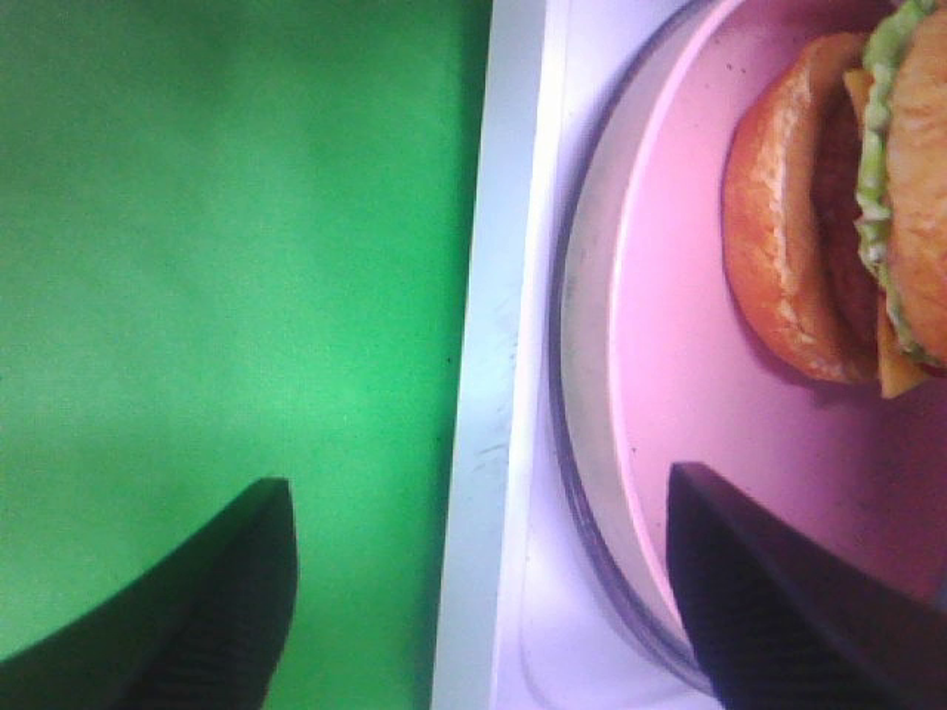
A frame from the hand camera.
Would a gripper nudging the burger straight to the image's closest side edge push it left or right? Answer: Right.
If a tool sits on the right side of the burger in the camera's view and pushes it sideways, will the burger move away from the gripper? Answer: No.
